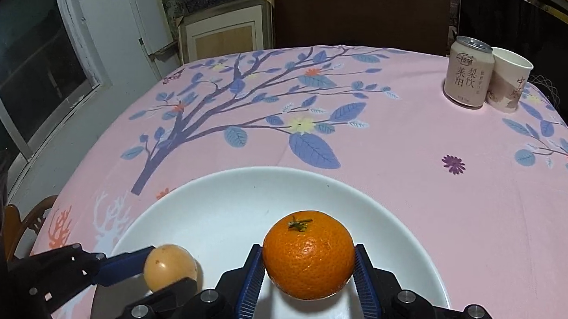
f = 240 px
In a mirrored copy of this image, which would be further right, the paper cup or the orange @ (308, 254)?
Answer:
the orange
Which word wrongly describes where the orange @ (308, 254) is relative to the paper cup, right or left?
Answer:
right
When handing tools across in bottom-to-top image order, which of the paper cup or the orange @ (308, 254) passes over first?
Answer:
the orange
